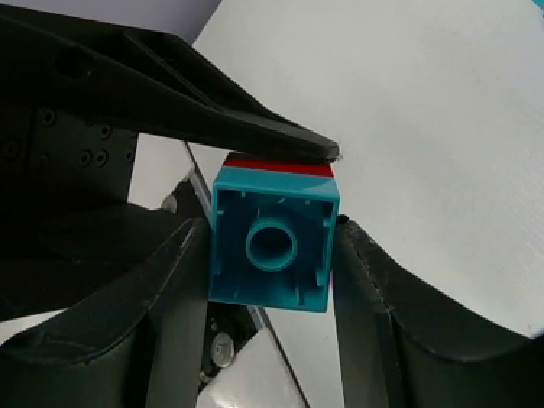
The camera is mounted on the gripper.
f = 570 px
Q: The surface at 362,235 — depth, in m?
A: 0.129 m
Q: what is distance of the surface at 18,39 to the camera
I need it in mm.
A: 133 mm
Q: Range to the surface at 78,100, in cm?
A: 14.5 cm
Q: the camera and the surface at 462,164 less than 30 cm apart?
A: Nope
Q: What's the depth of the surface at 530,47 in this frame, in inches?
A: 14.4 in
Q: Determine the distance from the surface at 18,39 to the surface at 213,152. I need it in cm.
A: 46.7 cm
